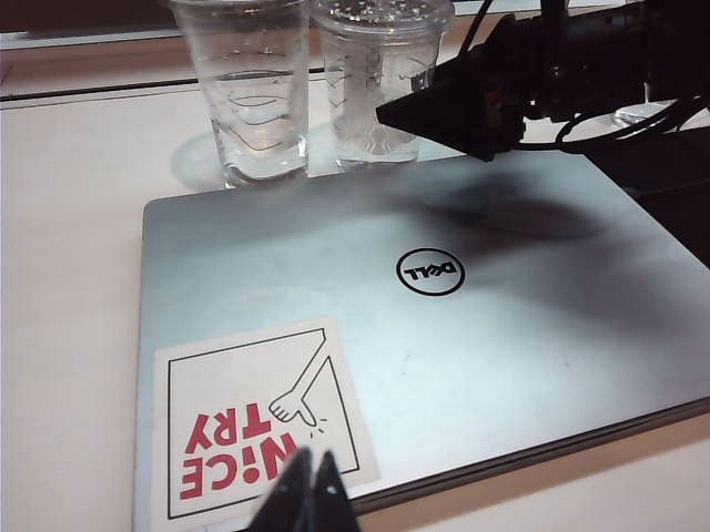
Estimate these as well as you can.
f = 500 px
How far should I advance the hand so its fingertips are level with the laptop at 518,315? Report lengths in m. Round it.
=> 0.16 m or so.
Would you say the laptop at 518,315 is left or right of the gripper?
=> Looks like right.
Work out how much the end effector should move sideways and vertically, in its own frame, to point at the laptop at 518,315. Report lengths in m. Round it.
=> Move the gripper 0.09 m right and 0.08 m down.
